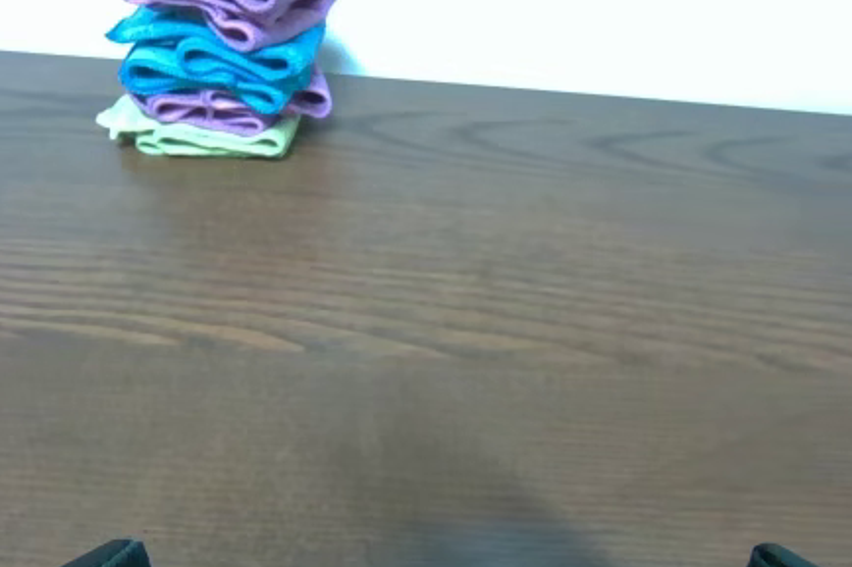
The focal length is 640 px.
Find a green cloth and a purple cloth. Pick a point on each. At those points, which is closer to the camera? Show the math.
Green cloth: at (163, 140), depth ≈ 43.2 cm
Purple cloth: at (250, 26), depth ≈ 37.9 cm
Compare the depths: 37.9 < 43.2
Answer: purple cloth
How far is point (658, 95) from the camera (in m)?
0.608
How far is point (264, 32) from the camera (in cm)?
38.7
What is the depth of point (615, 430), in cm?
29.7
